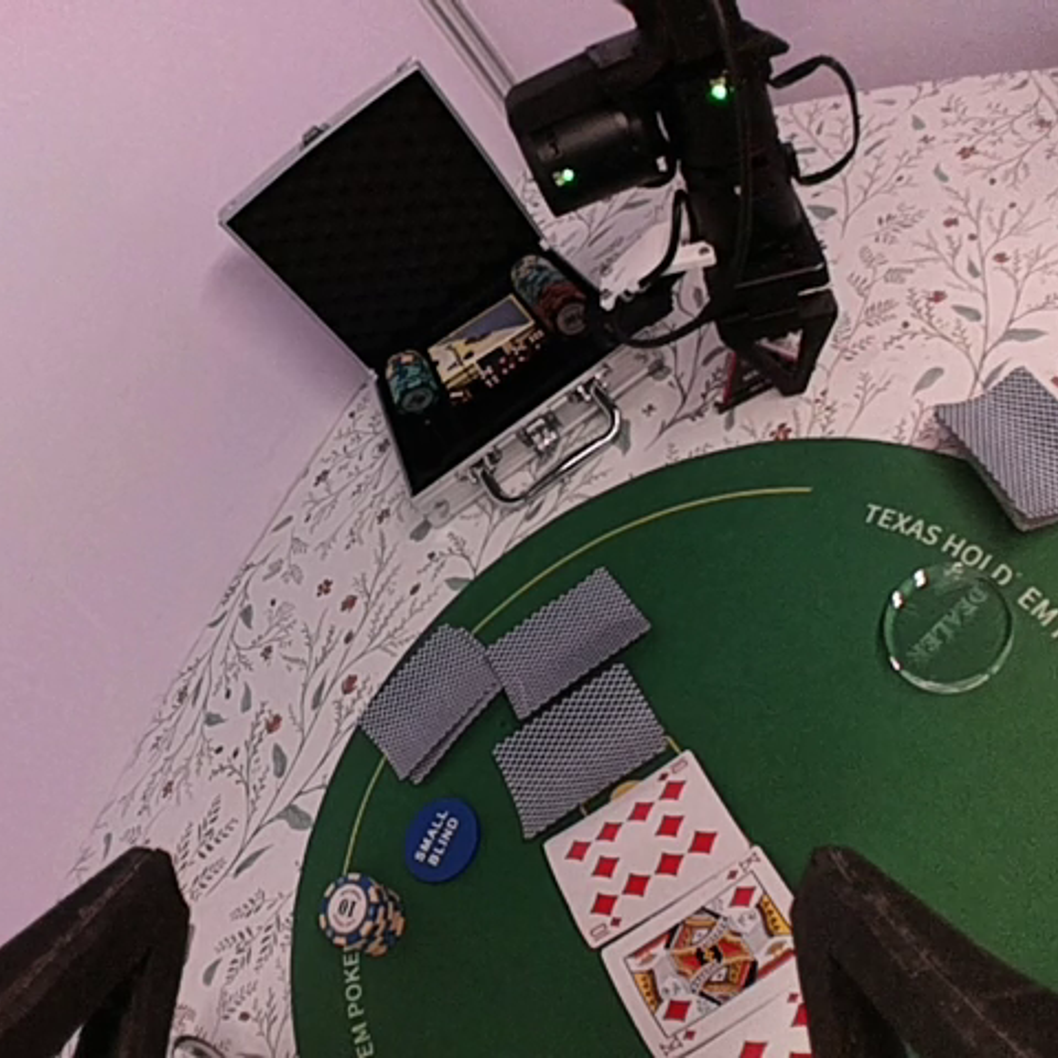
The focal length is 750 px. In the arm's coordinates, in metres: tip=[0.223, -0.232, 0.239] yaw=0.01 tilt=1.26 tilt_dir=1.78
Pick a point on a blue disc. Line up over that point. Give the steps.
Blue disc: at (441, 838)
Where the gripper would land: (797, 998)
Offset right in the picture ≈ -0.170 m
Offset up in the picture ≈ 0.108 m
Picture right, in the arm's axes = (cos(yaw), sin(yaw)) = (cos(0.01), sin(0.01)) = (1.000, 0.010)
Picture up, in the arm's axes = (-sin(yaw), cos(yaw)) = (-0.010, 1.000)
Move = offset right * picture right + offset up * picture up = -0.170 * (1.000, 0.010) + 0.108 * (-0.010, 1.000) = (-0.171, 0.106) m
New position = tip + move = (0.223, -0.232) + (-0.171, 0.106) = (0.052, -0.126) m
Length of the move = sqrt((-0.171)^2 + 0.106^2) = 0.201 m
Lined up before the move (within 0.02 m)? 0.201 >= 0.02, so no
